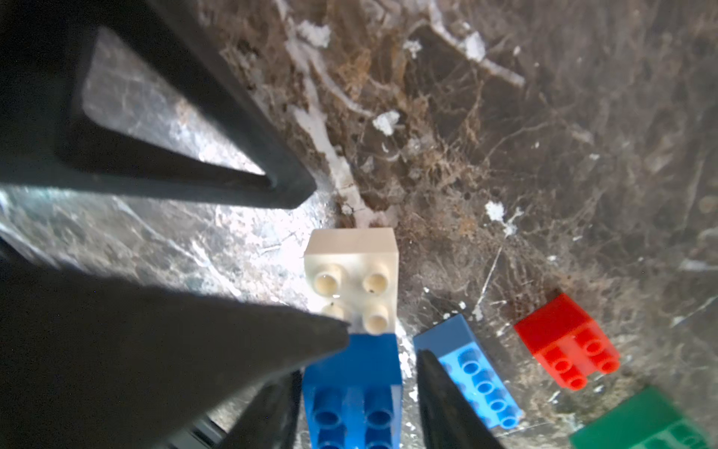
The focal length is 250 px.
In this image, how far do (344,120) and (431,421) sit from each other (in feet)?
0.34

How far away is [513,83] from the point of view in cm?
9.7

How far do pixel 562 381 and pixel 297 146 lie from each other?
0.17 m

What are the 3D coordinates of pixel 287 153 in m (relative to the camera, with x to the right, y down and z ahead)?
(-0.021, -0.020, 0.075)

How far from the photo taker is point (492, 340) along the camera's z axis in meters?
0.15

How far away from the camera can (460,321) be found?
13.5 cm

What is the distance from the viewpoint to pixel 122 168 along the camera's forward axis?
2.70 inches

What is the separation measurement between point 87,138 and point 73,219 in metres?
0.09

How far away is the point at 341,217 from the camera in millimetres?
119

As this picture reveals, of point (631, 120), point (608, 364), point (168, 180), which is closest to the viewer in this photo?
point (168, 180)

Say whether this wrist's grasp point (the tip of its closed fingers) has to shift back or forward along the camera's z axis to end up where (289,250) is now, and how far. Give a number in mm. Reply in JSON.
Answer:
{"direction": "forward", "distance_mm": 30}

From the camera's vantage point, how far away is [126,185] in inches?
2.76

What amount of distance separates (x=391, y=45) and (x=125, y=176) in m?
0.09

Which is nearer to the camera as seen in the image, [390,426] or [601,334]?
[390,426]

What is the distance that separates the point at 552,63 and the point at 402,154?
63 millimetres

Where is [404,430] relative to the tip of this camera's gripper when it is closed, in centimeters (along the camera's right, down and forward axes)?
(3.2, 8.7, 8.5)

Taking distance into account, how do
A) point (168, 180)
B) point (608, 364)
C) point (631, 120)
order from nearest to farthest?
point (168, 180) < point (631, 120) < point (608, 364)

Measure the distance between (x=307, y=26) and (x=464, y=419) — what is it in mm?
125

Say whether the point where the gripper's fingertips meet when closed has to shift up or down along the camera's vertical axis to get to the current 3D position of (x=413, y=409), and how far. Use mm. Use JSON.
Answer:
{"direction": "down", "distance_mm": 67}

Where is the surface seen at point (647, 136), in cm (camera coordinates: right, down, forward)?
(12.0, -3.4, 10.4)

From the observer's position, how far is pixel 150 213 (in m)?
0.12

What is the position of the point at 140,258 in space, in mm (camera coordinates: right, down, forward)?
(-111, 17, 128)

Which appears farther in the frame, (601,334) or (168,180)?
(601,334)

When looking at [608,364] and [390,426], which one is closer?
[390,426]

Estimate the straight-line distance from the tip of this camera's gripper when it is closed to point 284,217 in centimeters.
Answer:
6.8

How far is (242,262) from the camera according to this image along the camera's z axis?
12.8cm

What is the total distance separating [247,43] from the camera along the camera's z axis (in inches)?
3.66
